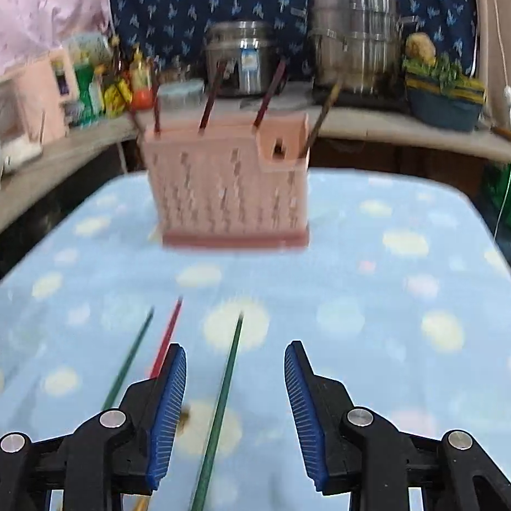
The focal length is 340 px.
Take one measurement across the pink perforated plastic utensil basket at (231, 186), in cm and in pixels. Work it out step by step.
Real size ≈ 16.0 cm
Edge pixels: (224, 115), (225, 247)
Apparent size = √((225 − 224)² + (247 − 115)²) = 132 px
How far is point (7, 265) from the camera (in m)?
0.732
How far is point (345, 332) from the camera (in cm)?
29.4
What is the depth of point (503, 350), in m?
0.246
